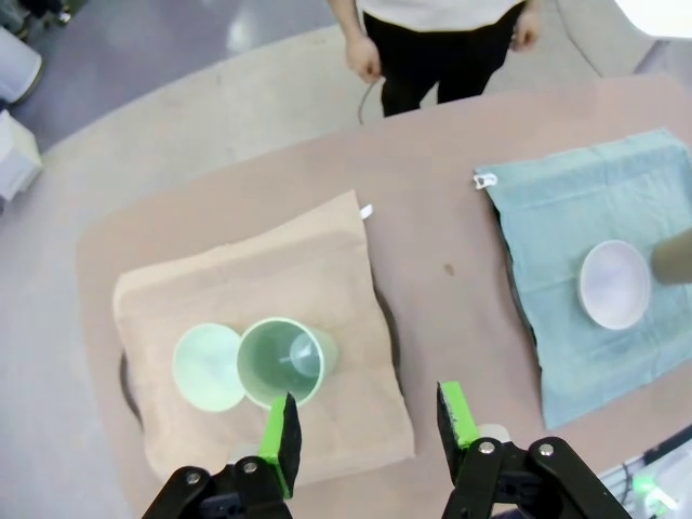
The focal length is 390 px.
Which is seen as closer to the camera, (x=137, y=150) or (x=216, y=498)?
(x=216, y=498)

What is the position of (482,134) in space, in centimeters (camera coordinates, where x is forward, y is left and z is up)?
(55.2, -22.0, 20.4)

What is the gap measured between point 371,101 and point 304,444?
137.8cm

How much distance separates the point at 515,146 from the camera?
548 millimetres

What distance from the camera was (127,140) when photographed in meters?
1.516

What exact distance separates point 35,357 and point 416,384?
172.1 centimetres

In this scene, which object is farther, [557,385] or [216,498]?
[557,385]

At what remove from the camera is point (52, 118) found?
62.10 inches

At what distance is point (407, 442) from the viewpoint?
483mm

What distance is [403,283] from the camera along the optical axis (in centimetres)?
52.1

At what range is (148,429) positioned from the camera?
1.577 ft

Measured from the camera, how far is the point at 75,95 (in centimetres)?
158.9

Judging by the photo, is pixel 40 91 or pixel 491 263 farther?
pixel 40 91

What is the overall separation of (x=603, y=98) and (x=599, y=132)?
84mm

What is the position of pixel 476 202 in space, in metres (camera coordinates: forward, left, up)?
(0.535, -0.196, 0.093)

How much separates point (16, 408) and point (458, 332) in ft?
6.439

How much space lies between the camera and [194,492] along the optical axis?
8.7 centimetres

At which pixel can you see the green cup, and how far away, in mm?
(283, 360), 477 mm
